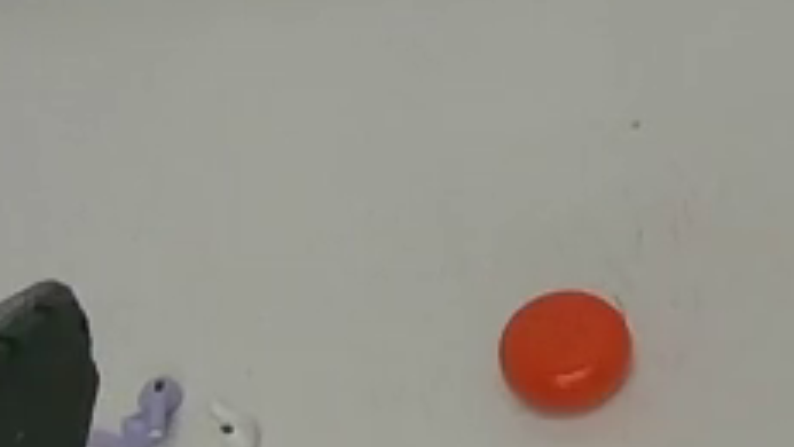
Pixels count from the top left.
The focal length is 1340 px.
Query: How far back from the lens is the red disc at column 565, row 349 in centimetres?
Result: Looks like 48.6 cm.
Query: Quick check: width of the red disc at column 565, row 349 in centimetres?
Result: It measures about 4.8 cm.
